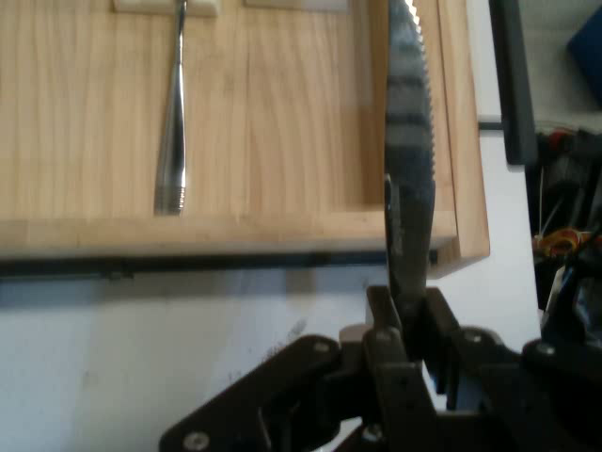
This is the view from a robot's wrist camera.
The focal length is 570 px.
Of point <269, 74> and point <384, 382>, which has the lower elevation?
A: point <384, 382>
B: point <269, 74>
B: point <269, 74>
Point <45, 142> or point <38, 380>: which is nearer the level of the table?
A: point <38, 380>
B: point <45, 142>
A: point <38, 380>
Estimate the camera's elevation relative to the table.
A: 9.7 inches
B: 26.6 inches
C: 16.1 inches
C: 16.1 inches
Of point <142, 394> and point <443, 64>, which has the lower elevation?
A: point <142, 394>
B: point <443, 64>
A: point <142, 394>
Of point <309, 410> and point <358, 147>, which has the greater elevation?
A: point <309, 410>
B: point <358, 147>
A: point <309, 410>
